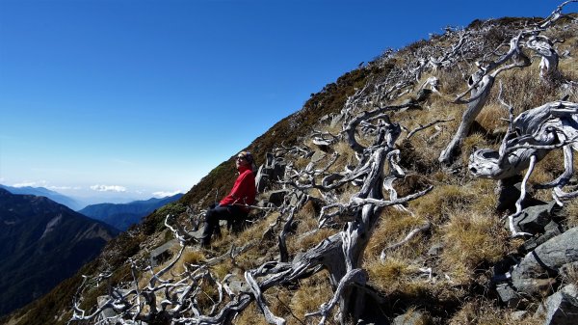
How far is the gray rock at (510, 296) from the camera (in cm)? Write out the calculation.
Endpoints: (497, 284), (518, 305)
Physical size ≈ 25.8 cm
Size in the image = √((518 - 497)² + (305 - 284)²) = 30 px
Focal length ≈ 340 px
Depth = focal length × physical size / size in the image = 340 × 25.8 / 30 = 292.4 cm
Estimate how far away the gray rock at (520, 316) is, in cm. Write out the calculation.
Endpoints: (510, 315), (527, 314)
Physical size ≈ 13.5 cm
Size in the image = √((527 - 510)² + (315 - 314)²) = 17 px
Depth = focal length × physical size / size in the image = 340 × 13.5 / 17 = 270.0 cm
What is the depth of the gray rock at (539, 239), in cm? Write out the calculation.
Endpoints: (527, 250), (559, 224)
Physical size ≈ 38.4 cm
Size in the image = √((559 - 527)² + (250 - 224)²) = 41 px
Depth = focal length × physical size / size in the image = 340 × 38.4 / 41 = 318.4 cm
